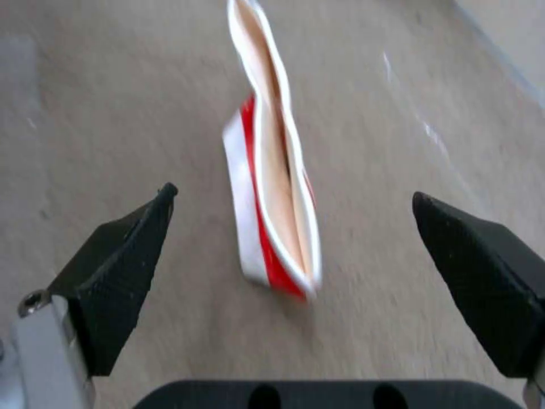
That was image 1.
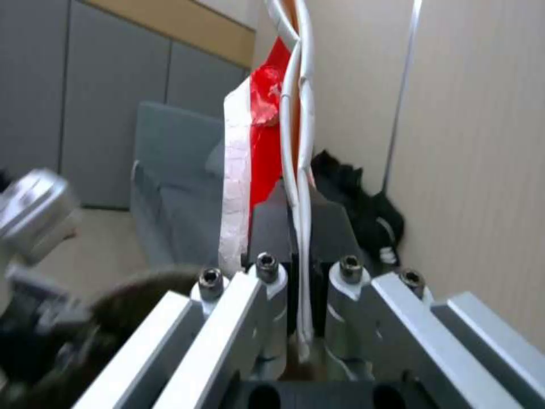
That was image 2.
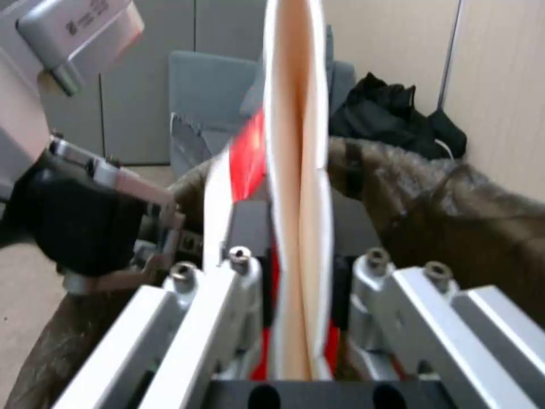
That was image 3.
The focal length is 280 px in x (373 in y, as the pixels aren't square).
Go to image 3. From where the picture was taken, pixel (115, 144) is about 63.4 inches away.
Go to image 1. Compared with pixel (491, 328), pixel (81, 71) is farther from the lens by 6.3 inches.
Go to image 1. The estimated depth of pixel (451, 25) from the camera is 18.4 inches.
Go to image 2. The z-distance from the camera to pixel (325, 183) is 41.7 inches.
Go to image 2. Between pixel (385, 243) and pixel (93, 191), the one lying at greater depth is pixel (93, 191).
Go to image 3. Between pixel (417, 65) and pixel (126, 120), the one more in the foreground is pixel (417, 65).
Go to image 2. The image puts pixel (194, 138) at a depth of 66.2 inches.
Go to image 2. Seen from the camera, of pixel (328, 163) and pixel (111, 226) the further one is pixel (111, 226).
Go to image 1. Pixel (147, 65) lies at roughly 10.4 inches from the camera.
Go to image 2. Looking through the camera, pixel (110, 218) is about 59.0 inches away.
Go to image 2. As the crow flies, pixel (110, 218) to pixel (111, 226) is 4.6 inches.
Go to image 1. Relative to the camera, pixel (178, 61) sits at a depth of 11.3 inches.
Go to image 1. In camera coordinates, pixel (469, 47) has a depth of 18.5 inches.
